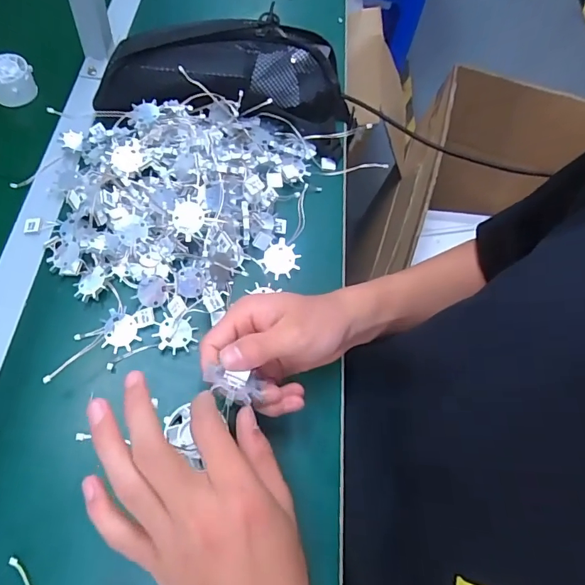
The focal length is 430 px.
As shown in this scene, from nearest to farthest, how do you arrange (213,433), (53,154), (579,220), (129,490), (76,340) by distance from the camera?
1. (129,490)
2. (213,433)
3. (579,220)
4. (76,340)
5. (53,154)

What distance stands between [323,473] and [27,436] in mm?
243

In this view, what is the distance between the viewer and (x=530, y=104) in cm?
89.8

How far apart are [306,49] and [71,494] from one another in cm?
48.5

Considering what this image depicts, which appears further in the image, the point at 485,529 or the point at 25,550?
the point at 25,550

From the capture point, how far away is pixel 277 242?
0.432 m

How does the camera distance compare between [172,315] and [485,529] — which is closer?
[485,529]

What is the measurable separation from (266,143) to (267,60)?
0.090 m

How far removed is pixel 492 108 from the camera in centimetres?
89.1

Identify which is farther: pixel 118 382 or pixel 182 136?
pixel 182 136

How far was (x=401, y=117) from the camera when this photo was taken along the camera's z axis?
5.353 feet

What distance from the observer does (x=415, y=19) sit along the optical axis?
141.8 cm

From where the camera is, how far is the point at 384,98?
1.608 m

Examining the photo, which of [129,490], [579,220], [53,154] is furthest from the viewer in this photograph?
[53,154]

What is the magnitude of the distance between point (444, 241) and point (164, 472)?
0.953 meters

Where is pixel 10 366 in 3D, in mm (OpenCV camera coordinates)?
(-246, 65, 345)

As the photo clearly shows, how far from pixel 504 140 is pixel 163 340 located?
0.874m

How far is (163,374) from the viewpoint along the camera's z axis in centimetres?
37.5

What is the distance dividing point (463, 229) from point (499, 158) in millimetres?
167

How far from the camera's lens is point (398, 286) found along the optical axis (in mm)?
376

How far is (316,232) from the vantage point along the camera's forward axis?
45.6cm

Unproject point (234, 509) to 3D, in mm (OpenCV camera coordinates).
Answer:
(-31, 108, 224)

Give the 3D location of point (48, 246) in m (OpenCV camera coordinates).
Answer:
(-0.236, -0.044, 0.379)
